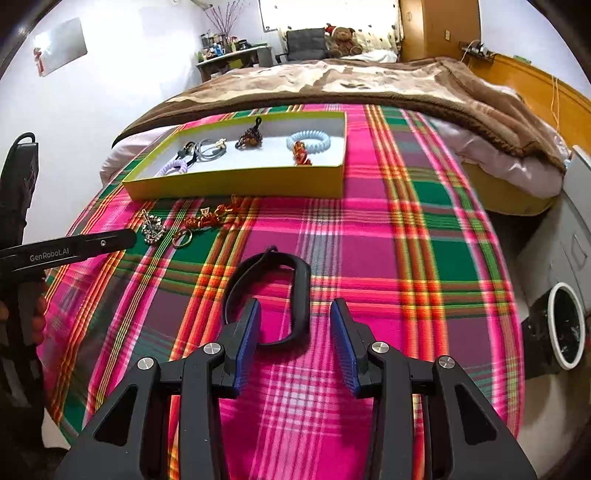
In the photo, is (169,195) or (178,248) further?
(169,195)

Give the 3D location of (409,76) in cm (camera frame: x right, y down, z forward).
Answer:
(67.5, -100.3, 92.0)

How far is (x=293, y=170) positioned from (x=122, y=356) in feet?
0.661

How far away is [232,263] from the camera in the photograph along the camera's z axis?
165 mm

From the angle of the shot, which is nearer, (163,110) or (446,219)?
(446,219)

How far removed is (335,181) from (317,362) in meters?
0.135

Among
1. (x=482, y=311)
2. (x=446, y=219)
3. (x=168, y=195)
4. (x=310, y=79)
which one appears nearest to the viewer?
(x=482, y=311)

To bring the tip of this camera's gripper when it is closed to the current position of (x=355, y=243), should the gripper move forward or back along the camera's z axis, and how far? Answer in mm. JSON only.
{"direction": "forward", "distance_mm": 33}

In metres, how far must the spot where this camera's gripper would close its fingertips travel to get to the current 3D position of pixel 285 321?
0.010

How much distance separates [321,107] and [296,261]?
0.344 m

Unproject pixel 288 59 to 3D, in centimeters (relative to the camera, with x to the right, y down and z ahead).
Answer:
(-5.8, -198.2, 178.3)

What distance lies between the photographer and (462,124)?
1.243ft

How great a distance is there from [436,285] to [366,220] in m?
0.075

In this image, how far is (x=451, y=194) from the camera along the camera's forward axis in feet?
0.590

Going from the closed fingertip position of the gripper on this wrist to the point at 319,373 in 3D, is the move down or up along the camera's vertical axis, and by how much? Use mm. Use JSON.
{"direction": "down", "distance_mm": 31}

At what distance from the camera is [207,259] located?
0.170 meters

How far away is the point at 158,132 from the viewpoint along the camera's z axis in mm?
563

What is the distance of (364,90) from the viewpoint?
676mm

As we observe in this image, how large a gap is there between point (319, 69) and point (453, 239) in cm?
133.7

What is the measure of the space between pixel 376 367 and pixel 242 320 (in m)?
0.060

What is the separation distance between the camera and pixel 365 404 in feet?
0.310

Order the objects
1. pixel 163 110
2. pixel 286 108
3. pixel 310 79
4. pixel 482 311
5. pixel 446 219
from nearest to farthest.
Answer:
1. pixel 482 311
2. pixel 446 219
3. pixel 286 108
4. pixel 163 110
5. pixel 310 79

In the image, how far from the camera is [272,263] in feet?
0.504

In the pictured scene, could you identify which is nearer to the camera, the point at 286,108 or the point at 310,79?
the point at 286,108

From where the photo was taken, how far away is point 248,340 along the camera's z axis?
8.8 cm

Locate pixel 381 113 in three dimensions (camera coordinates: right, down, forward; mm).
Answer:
(148, -229, 316)

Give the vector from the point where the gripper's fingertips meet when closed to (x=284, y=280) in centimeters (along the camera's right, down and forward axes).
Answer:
(-0.7, -1.5, 2.1)
